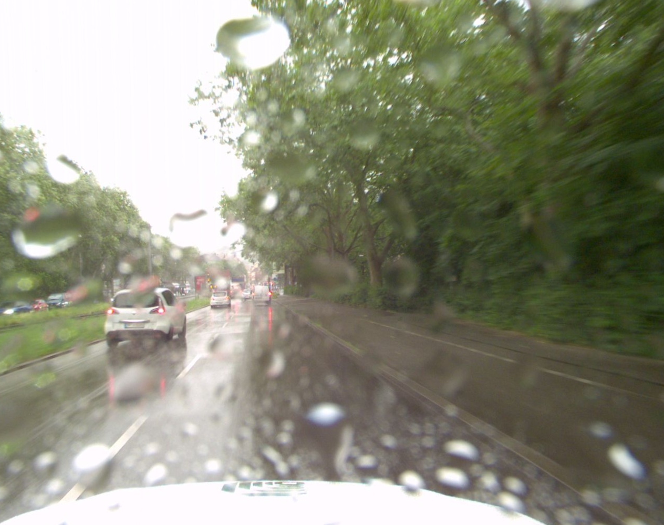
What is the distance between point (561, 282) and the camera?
12359 millimetres

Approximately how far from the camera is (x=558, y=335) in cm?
1139

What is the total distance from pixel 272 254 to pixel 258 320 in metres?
21.9

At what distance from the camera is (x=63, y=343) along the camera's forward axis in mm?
12407

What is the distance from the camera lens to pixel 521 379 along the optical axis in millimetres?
7678

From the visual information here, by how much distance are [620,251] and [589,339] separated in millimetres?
2837

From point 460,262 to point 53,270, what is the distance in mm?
60564

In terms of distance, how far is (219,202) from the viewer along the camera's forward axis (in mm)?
51554

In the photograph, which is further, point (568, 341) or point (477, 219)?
point (477, 219)

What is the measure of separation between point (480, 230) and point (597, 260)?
6.29 meters

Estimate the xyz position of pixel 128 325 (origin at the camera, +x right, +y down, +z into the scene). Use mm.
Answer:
(-5378, 1625, 12615)

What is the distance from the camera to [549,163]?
12.8 metres

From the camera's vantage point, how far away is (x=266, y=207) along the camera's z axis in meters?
35.3

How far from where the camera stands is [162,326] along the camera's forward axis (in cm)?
1287

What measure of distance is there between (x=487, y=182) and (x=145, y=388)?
12224 mm

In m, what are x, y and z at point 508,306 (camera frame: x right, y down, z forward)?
(5.08, 1.33, 16.13)

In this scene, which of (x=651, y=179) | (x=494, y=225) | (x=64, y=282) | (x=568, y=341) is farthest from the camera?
(x=64, y=282)

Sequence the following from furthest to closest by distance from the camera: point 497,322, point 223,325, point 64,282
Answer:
point 64,282 → point 223,325 → point 497,322

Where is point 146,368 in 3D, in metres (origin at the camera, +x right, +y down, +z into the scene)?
(-4.88, 2.72, 12.54)

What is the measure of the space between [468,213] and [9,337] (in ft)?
46.5

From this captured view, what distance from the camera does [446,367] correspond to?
29.7ft

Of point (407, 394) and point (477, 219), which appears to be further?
point (477, 219)

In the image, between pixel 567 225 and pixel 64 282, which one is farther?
pixel 64 282
